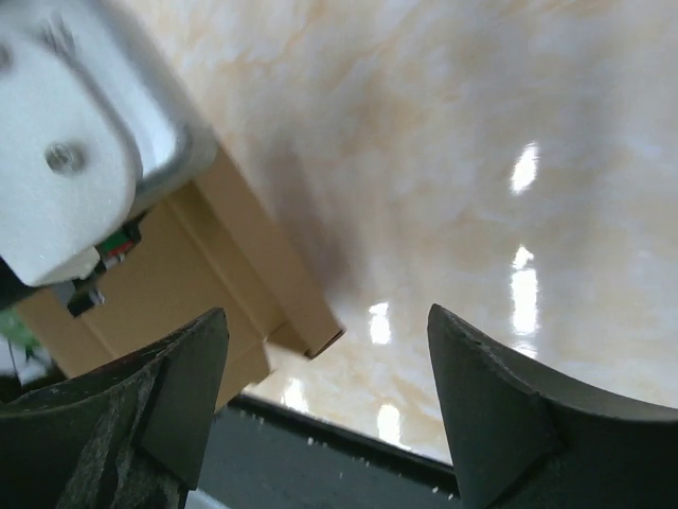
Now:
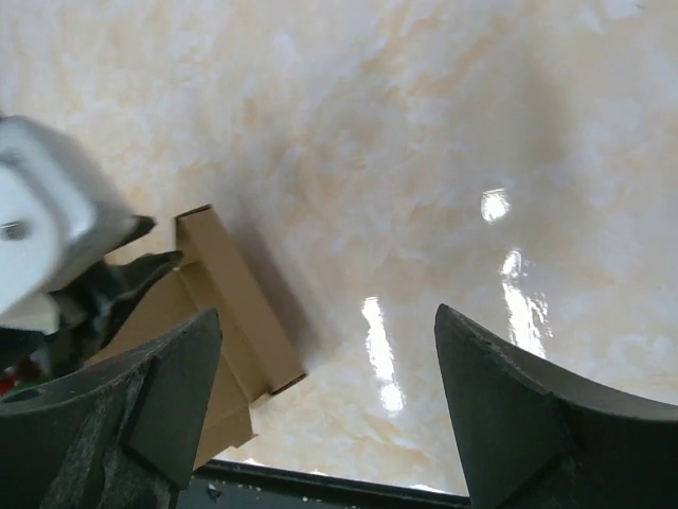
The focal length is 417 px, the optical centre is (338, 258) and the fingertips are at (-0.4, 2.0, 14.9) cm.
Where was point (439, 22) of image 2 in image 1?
out of view
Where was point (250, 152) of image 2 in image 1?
[309, 56]
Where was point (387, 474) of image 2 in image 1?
[406, 439]
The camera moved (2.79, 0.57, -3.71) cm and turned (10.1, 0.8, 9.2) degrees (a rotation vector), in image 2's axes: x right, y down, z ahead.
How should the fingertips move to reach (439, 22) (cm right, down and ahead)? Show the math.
In image 1: out of view, so can't triangulate
Depth: about 21.7 cm
Right of the camera = (x - centre x) * depth / focal length = (439 - 338) * 21.7 / 417 = 5.3 cm
Down from the camera = (y - centre y) * depth / focal length = (22 - 258) * 21.7 / 417 = -12.3 cm
Offset = (right, down, depth) - fingertips = (5.3, -12.3, 21.7) - (-0.4, 2.0, 14.9) = (5.7, -14.3, 6.8) cm
Between the fingers? no
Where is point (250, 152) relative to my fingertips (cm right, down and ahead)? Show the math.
In image 1: (309, 56)
Lens distortion: small
With the camera's turn undone = (309, 56) rotated by (-10.1, -0.8, -9.2) degrees = (281, 147)
Parallax in x = 281 - 250 = 31 px
Pixels from centre = 281 - 338 = -57 px
Depth = (focal length * move right - pixels from centre * move ahead) / parallax = (417 * 2.79 - (-57) * (-3.71)) / 31 = (1163.43 - 211.47) / 31 = 951.96 / 31 = 30.7 cm
Right of the camera = (x - centre x) * depth / focal length = (250 - 338) * 30.7 / 417 = -6.5 cm
Down from the camera = (y - centre y) * depth / focal length = (152 - 258) * 30.7 / 417 = -7.8 cm
Offset = (right, down, depth) - fingertips = (-6.5, -7.8, 30.7) - (-0.4, 2.0, 14.9) = (-6.1, -9.8, 15.8) cm
Between the fingers? no
